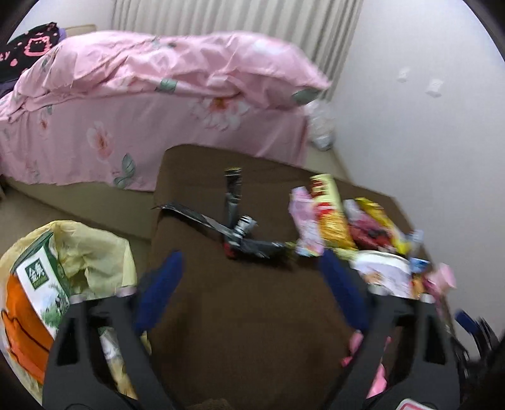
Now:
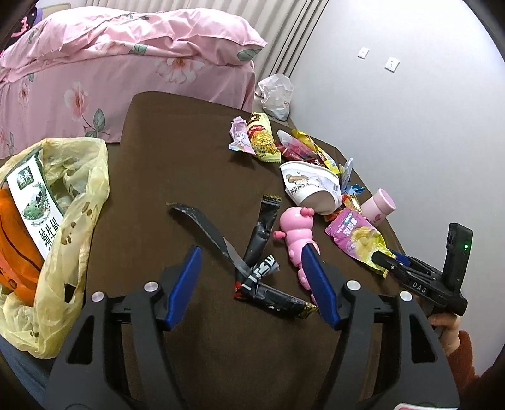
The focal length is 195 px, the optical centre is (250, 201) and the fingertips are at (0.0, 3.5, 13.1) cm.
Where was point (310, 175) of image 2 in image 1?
[384, 270]
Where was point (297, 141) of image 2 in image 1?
[366, 216]
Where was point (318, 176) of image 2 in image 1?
[390, 268]
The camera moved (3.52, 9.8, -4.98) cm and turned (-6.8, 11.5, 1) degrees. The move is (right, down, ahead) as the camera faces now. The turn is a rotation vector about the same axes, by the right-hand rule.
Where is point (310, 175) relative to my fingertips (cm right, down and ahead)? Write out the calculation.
Match in image 1: (384, 270)
Lens distortion: too large to triangulate
Estimated depth ~ 27.9 cm
Right of the camera ~ 9.0 cm
Down from the camera ~ -3.9 cm
Offset = (right, down, depth) - fingertips = (9.0, -3.9, 27.9) - (0.0, 3.5, 13.1) = (9.0, -7.4, 14.8) cm
Would closing now pinch that exact spot? no
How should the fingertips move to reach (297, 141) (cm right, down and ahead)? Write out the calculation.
Match in image 1: (366, 216)
Lens distortion: too large to triangulate
Estimated depth ~ 33.2 cm
Right of the camera ~ 8.6 cm
Down from the camera ~ -10.8 cm
Offset = (right, down, depth) - fingertips = (8.6, -10.8, 33.2) - (0.0, 3.5, 13.1) = (8.6, -14.3, 20.1) cm
Would closing now pinch that exact spot? no
